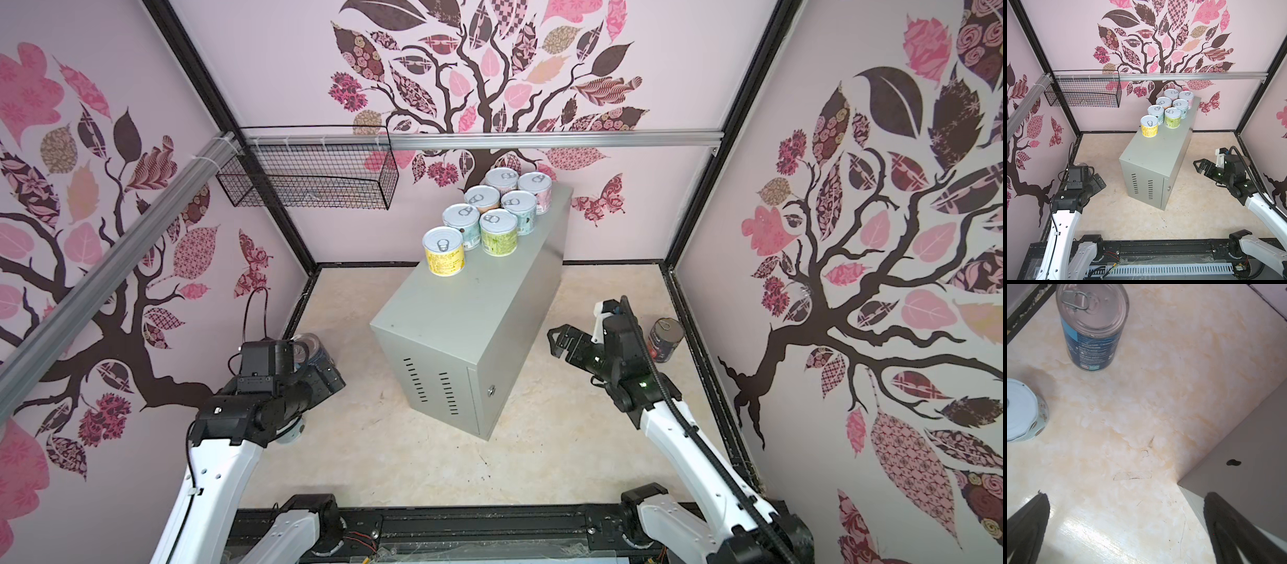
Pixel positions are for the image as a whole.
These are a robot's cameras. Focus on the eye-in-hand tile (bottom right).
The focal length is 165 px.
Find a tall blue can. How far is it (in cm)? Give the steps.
Location: (1093, 320)
Edge pixels: (1060, 320), (1126, 320)
Span in pixels = 1126 - 1060 = 66 px
Real span ≈ 7.6 cm
Distance from the camera = focal length · real span / span in pixels = 165 · 7.6 / 66 = 19.0 cm
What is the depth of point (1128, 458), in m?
0.288
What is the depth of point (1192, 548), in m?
0.291
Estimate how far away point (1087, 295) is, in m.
0.195
